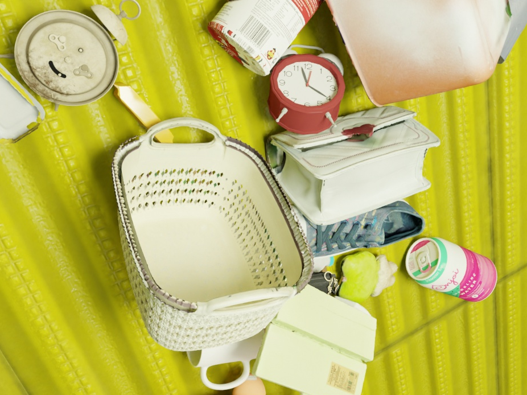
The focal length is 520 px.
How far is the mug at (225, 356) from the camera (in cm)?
73.2
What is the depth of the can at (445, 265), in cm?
92.3
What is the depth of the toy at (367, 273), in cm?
85.8
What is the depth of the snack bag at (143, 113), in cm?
60.5
